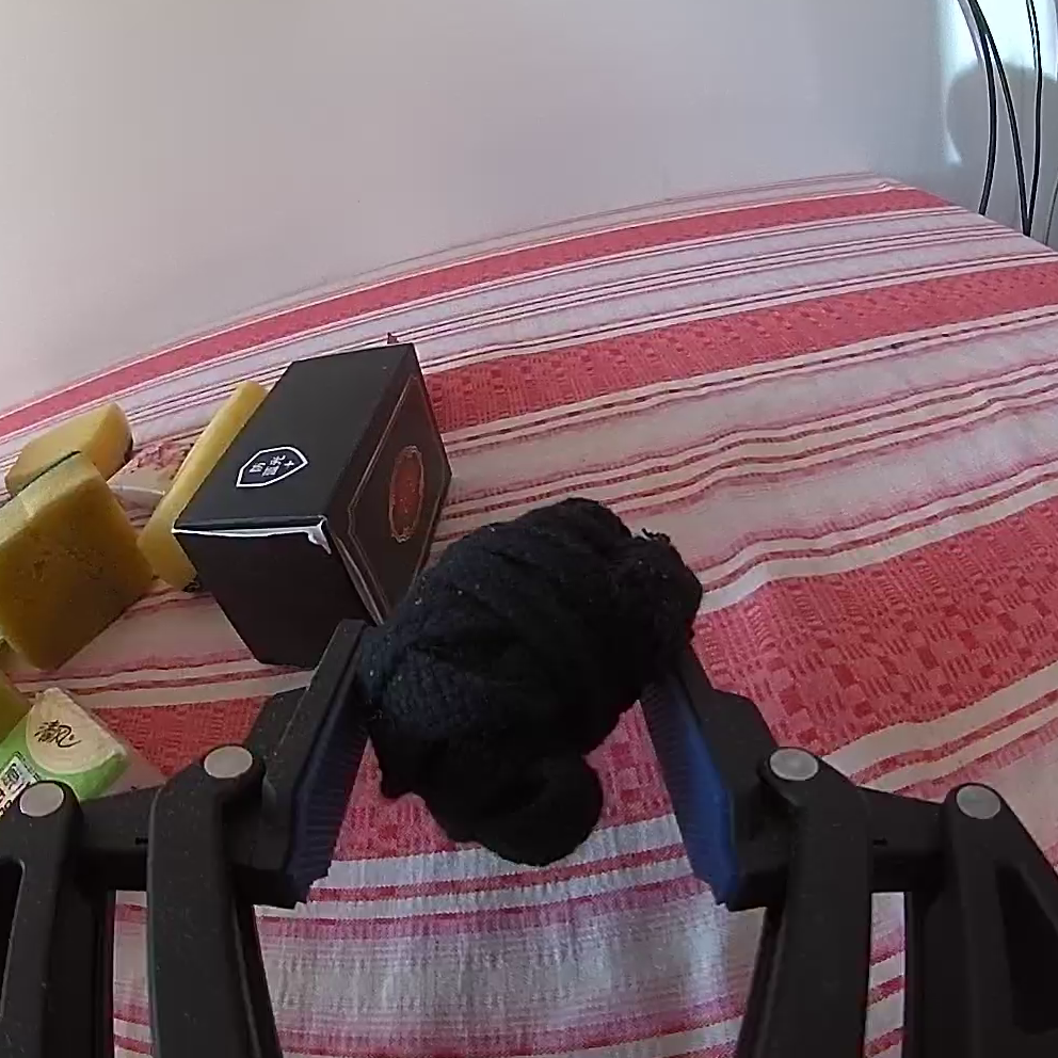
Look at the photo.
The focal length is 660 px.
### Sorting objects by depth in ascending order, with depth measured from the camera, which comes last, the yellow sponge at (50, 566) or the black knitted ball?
the yellow sponge

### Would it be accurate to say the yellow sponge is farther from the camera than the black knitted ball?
yes

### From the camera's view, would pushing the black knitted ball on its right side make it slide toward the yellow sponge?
yes

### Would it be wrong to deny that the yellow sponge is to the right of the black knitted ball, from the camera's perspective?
no

